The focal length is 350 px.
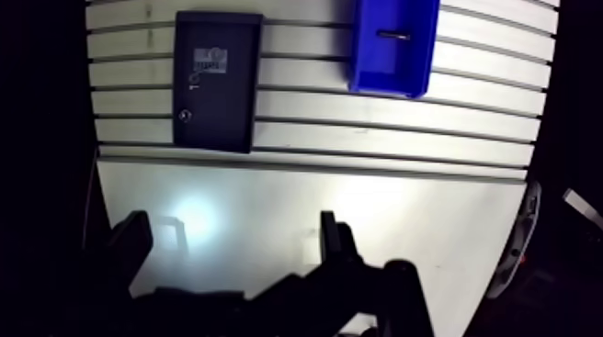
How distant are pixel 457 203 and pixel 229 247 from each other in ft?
1.376

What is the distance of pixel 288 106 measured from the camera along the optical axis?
0.533 meters

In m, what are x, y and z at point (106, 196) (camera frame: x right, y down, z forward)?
(-0.366, 0.052, 0.587)

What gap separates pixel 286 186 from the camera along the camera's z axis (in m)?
0.573

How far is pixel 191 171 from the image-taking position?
56.5cm

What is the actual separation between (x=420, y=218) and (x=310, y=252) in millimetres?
207

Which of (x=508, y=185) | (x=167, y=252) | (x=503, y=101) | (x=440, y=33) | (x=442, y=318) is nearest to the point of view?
(x=440, y=33)

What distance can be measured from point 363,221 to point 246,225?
7.96 inches

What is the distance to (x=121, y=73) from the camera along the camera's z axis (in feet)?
1.669

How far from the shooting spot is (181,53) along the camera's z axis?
489 millimetres

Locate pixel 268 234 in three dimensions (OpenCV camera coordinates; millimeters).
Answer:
(-57, 116, 611)

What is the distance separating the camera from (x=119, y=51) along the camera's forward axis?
493 millimetres

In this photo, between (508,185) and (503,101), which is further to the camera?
(508,185)

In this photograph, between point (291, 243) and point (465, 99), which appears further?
point (291, 243)

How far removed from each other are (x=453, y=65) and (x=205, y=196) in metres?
0.459

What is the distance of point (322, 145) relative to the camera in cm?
55.6

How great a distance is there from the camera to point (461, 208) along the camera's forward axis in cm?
58.6

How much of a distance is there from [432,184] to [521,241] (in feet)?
0.834

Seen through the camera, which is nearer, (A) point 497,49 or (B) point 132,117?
(A) point 497,49

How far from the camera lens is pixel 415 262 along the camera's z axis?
0.634 m

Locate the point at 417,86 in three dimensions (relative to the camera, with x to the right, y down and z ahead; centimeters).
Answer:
(16.2, -11.5, 46.4)

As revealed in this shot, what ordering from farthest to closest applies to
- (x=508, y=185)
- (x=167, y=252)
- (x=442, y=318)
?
(x=442, y=318), (x=167, y=252), (x=508, y=185)

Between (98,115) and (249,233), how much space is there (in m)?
0.346
